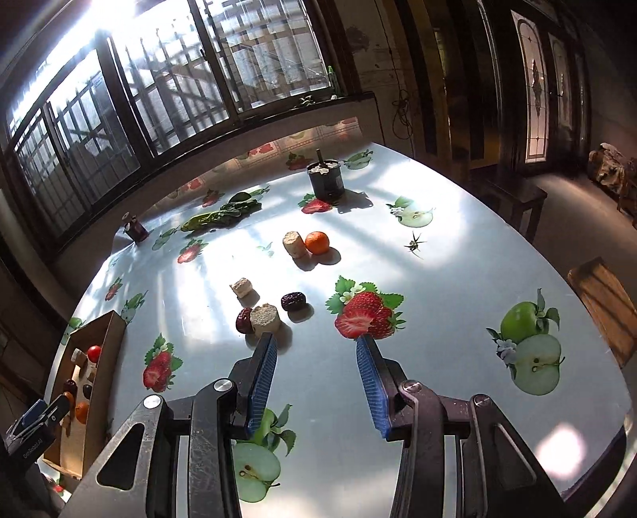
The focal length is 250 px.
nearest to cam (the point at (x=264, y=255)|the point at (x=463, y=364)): the point at (x=463, y=364)
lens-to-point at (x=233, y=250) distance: 39.7 centimeters
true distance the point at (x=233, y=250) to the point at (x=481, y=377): 38.8 centimeters
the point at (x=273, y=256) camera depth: 35.4 centimeters
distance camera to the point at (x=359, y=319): 23.7 centimeters
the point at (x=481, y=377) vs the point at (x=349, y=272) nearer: the point at (x=481, y=377)
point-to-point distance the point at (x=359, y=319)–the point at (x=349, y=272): 6.9 centimeters
